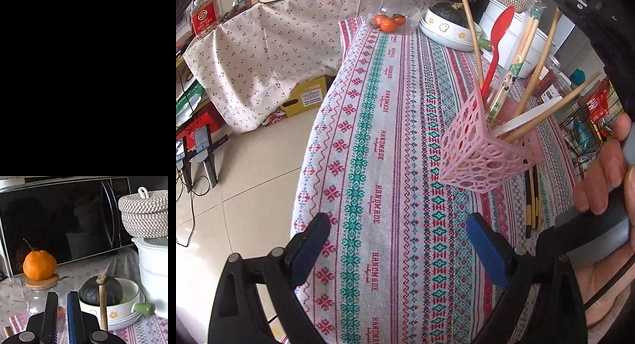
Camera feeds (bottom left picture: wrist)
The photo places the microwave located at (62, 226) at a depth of 588 millimeters.
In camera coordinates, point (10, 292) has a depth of 590 millimeters.
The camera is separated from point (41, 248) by 570 millimeters.
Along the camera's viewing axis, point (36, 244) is 560 millimeters out.
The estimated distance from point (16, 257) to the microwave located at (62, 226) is 166 millimeters.
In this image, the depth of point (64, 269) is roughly 646 millimeters.
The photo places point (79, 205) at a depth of 597 millimeters.
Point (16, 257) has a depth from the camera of 538 millimeters.
